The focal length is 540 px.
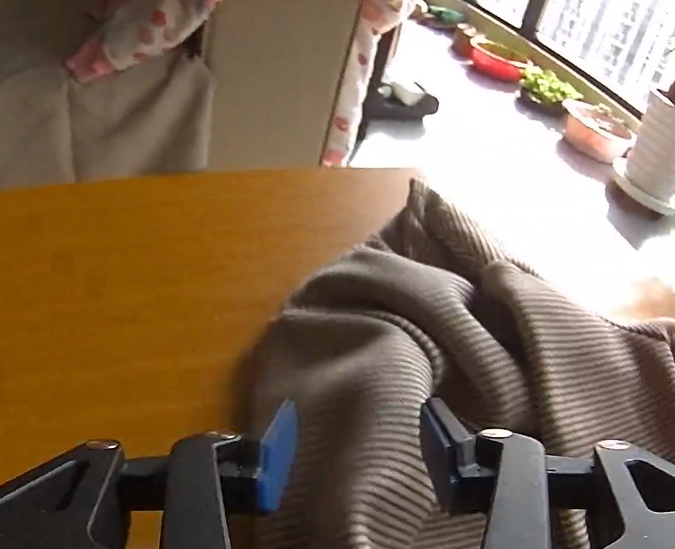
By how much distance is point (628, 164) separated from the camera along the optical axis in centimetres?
185.5

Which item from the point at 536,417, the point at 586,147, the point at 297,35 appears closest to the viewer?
the point at 536,417

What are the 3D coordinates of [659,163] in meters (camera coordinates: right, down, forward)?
(1.169, -0.411, 1.707)

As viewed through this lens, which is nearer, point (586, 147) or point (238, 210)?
point (238, 210)

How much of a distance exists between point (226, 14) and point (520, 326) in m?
0.635

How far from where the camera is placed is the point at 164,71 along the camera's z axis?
72.9 cm

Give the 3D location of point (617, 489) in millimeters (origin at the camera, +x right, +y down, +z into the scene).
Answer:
(45, 35, 74)

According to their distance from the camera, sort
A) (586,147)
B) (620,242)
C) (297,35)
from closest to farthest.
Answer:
(620,242) → (297,35) → (586,147)

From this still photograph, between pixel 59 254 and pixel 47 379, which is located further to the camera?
pixel 59 254

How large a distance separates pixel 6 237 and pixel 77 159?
20.05 inches

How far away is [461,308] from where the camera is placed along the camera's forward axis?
263 mm

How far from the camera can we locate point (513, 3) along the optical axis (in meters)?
2.933

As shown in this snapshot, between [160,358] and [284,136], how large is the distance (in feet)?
2.230

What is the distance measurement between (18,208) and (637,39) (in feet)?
8.974

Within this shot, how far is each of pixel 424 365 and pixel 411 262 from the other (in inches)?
2.59

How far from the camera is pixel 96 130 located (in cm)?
73.7

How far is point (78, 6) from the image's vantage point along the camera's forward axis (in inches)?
33.69

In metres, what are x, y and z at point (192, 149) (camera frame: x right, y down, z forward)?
(-0.225, -0.194, 0.810)

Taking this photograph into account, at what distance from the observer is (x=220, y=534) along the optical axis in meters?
0.070

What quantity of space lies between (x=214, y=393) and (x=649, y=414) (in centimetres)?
24.3

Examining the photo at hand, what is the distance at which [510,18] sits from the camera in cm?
298.0

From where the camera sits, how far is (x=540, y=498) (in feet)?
0.252

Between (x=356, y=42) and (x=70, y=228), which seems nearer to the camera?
(x=70, y=228)
